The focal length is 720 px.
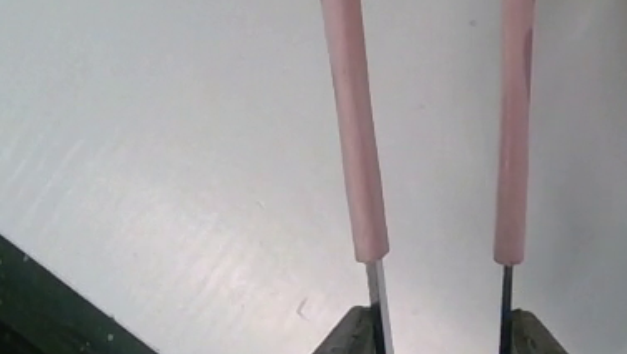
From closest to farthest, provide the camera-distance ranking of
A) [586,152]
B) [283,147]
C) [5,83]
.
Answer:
1. [586,152]
2. [283,147]
3. [5,83]

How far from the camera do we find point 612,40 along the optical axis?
18.7cm

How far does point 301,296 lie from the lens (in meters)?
0.215

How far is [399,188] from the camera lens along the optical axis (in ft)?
0.674

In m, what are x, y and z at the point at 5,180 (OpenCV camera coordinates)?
(-0.091, 0.002, 0.239)

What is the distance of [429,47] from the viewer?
201 millimetres

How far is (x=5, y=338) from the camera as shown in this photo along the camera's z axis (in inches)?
9.65

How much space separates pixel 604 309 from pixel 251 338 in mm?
105

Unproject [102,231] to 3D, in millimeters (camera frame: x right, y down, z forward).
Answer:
(-62, 17, 231)

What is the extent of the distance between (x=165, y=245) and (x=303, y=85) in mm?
64

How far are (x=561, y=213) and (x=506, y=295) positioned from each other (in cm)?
2.8

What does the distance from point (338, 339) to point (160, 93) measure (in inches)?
4.96

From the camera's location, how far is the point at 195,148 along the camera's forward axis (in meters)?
0.222

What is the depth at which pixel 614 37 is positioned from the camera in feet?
0.614

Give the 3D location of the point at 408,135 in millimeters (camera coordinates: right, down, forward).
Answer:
(27, -12, 204)

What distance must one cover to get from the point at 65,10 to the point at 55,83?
0.021m

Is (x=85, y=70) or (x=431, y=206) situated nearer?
(x=431, y=206)

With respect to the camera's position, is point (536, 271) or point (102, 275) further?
point (102, 275)

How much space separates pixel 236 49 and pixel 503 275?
0.329ft

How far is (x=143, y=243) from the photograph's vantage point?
0.228 meters

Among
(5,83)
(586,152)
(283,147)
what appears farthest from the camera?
(5,83)

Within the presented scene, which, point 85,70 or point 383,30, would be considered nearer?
point 383,30

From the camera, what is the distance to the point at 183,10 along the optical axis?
221 mm
